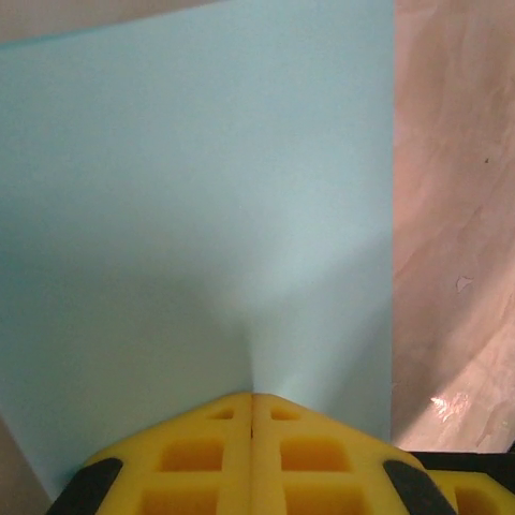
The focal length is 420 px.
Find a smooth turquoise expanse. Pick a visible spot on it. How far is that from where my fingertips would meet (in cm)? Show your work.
Where the fingertips would meet: pixel (251, 415), depth ~ 9.4 cm
Smooth turquoise expanse: pixel (151, 199), depth ~ 6.4 cm
Forward = object depth - fingertip depth = 6.4 - 9.4 = -3.0 cm
Right of the fingertips ~ -1.5 cm
Down from the fingertips ~ -4.4 cm
Distance = sqrt(forward**2 + right**2 + down**2) = sqrt((-3.0)**2 + (-1.5)**2 + (-4.4)**2) = 5.5 cm
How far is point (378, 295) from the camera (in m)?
0.12
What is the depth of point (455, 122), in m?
0.12
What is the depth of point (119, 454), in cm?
6.6
